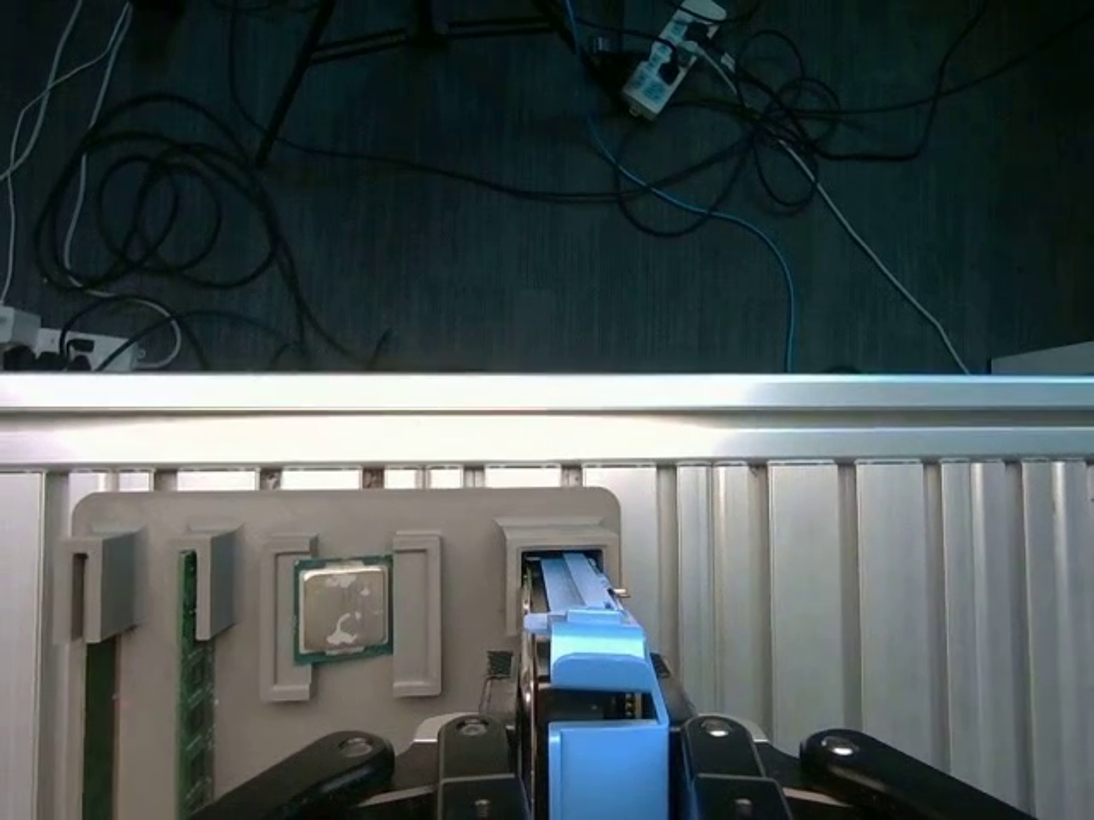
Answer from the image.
Exceeds 0.8 inches in width: the processor chip at (344,605)? Reply YES or NO.
YES
